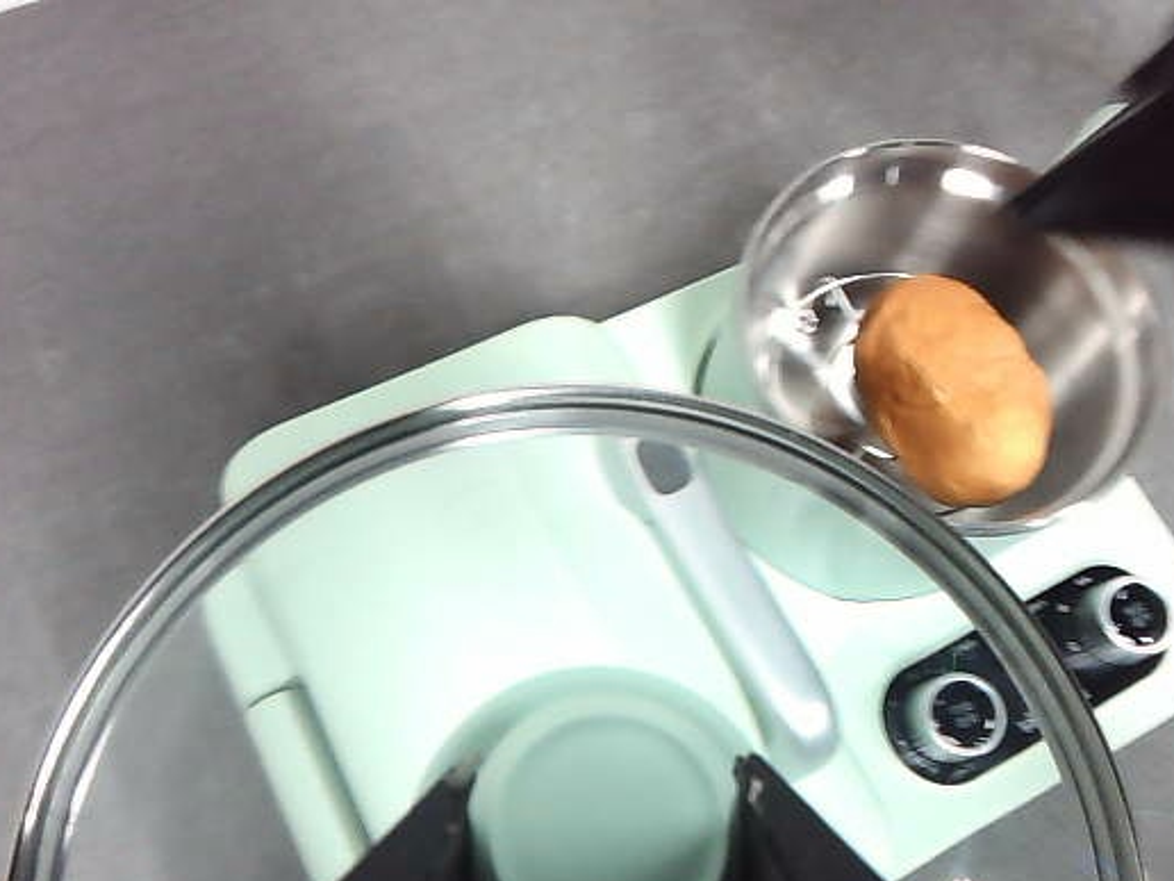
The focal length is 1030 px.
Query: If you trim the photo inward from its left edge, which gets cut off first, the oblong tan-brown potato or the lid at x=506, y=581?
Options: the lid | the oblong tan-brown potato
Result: the lid
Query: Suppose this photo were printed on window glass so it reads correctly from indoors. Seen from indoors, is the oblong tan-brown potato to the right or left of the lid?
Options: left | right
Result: right
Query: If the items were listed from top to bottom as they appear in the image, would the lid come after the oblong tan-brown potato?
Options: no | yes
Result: yes
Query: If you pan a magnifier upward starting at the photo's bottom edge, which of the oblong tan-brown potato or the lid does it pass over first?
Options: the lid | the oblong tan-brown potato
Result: the lid
